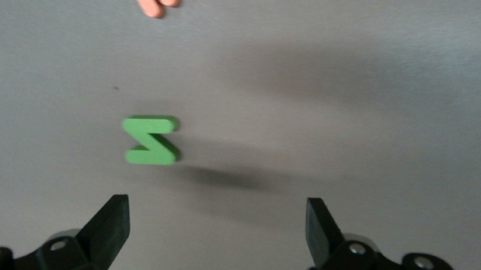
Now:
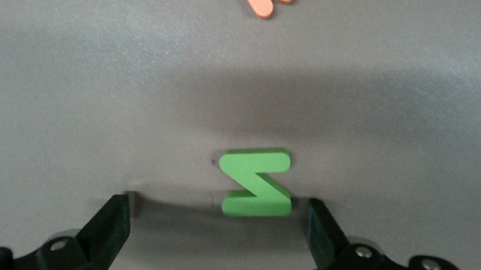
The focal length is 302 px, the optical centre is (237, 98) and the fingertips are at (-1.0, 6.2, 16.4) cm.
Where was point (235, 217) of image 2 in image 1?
[135, 164]
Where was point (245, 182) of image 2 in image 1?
[141, 140]
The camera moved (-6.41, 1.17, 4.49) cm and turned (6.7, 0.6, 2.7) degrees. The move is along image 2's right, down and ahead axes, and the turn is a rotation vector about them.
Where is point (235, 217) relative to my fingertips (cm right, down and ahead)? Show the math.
Match in image 1: (135, 164)
Lens distortion: small
Without the rotation = (135, 164) rotated by (-6.7, -0.6, -2.7) degrees = (132, 208)
Shift in x = 132 − 235 = -103 px
Pixels from centre = 132 − 237 = -105 px
Depth = (focal length × move right − pixels from centre × move ahead) / shift = (302 × (-6.41) − (-105) × 4.49) / (-103) = (-1935.82 − (-471.45)) / (-103) = -1464.37 / (-103) = 14.2 cm
Right of the camera = (x − centre x) × depth / focal length = (235 − 237) × 14.2 / 302 = -0.1 cm
Down from the camera = (y − centre y) × depth / focal length = (217 − 98) × 14.2 / 302 = 5.6 cm
Offset = (right, down, depth) − fingertips = (-0.1, 5.6, 14.2) − (-1.0, 6.2, 16.4) = (0.9, -0.6, -2.2) cm
Between the fingers? yes
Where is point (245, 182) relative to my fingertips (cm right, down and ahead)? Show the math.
Match in image 1: (141, 140)
Lens distortion: small
Without the rotation = (141, 140) rotated by (-6.7, -0.6, -2.7) degrees = (138, 182)
Shift in x = 138 − 245 = -107 px
Pixels from centre = 138 − 237 = -99 px
Depth = (focal length × move right − pixels from centre × move ahead) / shift = (302 × (-6.41) − (-99) × 4.49) / (-107) = (-1935.82 − (-444.51)) / (-107) = -1491.31 / (-107) = 13.9 cm
Right of the camera = (x − centre x) × depth / focal length = (245 − 237) × 13.9 / 302 = 0.4 cm
Down from the camera = (y − centre y) × depth / focal length = (182 − 98) × 13.9 / 302 = 3.9 cm
Offset = (right, down, depth) − fingertips = (0.4, 3.9, 13.9) − (-1.0, 6.2, 16.4) = (1.4, -2.3, -2.5) cm
Between the fingers? no
